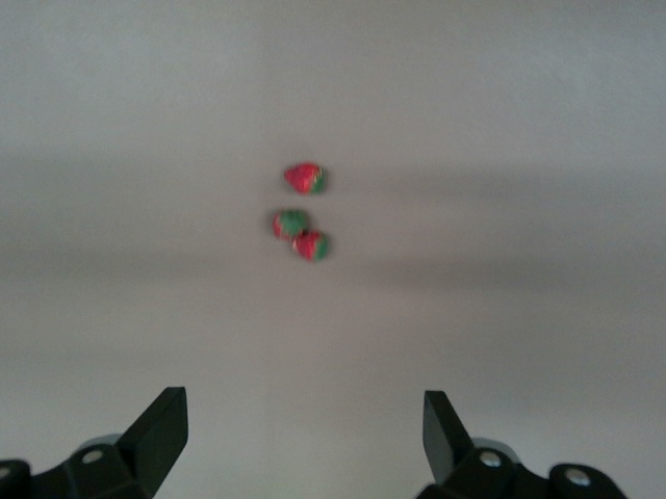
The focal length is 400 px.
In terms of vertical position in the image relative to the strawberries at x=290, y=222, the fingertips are further down.
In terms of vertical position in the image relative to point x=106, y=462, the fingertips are further up.
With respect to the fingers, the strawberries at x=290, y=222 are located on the left.
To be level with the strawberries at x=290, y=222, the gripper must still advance 0.248 meters.
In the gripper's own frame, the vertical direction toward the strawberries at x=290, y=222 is up.
